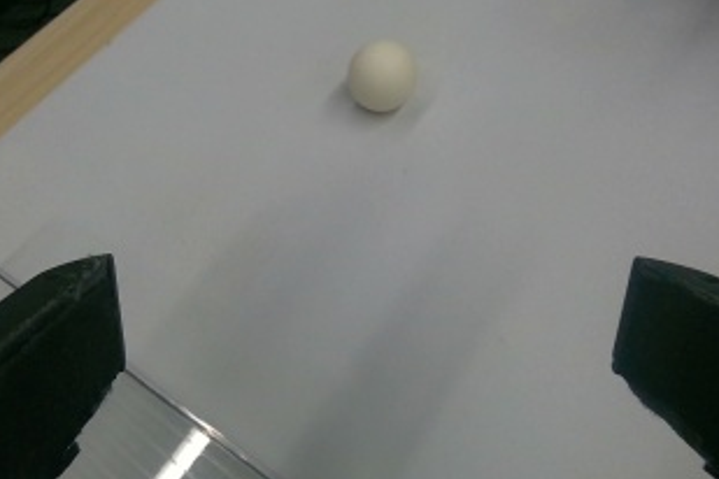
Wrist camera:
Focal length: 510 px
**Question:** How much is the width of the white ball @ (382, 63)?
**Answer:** 3.8 cm

